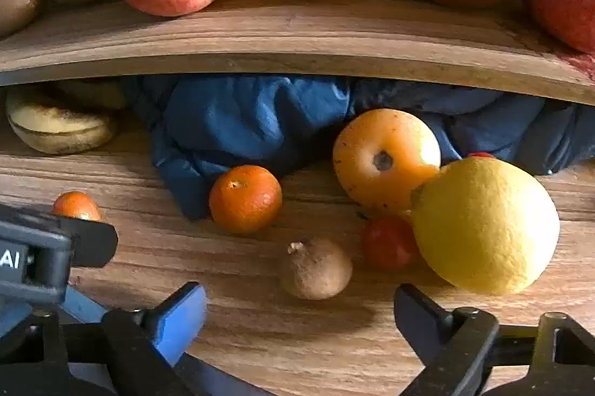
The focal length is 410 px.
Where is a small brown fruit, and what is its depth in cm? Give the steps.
Position in the image: (316, 269)
Endpoints: (280, 268), (352, 268)
Apparent size = 352 - 280 = 72 px
Real size ≈ 2.8 cm
Distance = focal length · real size / apparent size = 410 · 2.8 / 72 = 15.9 cm
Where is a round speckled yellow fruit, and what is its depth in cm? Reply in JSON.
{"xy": [484, 222], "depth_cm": 13.0}
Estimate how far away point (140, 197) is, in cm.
20.4
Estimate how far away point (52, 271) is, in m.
0.094
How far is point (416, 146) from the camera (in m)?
0.163
